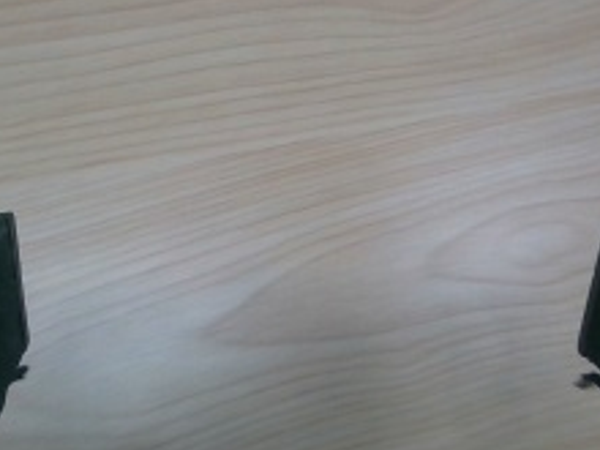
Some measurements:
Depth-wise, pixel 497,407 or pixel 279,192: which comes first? pixel 497,407
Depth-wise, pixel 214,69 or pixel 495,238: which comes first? pixel 495,238
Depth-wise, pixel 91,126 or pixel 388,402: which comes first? pixel 388,402
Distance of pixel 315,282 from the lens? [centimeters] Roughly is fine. 14
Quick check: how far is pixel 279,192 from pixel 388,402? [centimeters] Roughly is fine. 6
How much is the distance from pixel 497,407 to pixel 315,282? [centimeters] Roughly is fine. 5
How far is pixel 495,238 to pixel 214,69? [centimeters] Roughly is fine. 9
